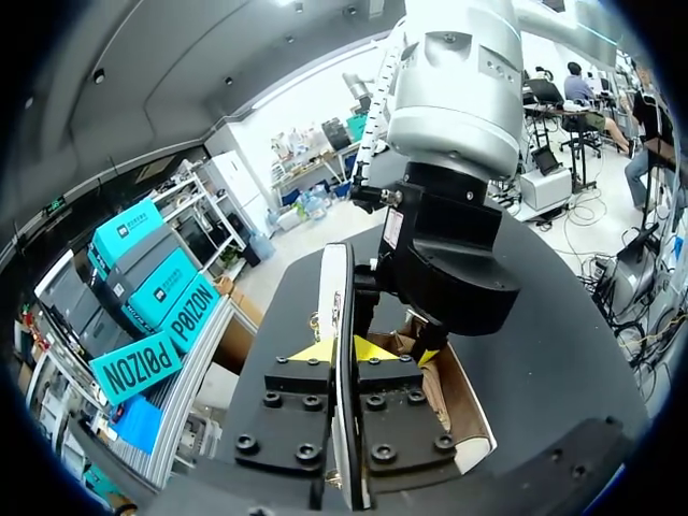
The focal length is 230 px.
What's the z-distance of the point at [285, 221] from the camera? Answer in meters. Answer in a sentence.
The depth is 4.14 meters.
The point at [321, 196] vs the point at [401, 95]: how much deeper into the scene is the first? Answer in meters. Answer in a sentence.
The point at [321, 196] is farther by 3.85 meters.
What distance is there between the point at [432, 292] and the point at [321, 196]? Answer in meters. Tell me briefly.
Estimated: 4.03 meters.
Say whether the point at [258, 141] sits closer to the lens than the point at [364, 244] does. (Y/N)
N
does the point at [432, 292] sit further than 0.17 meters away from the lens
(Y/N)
N
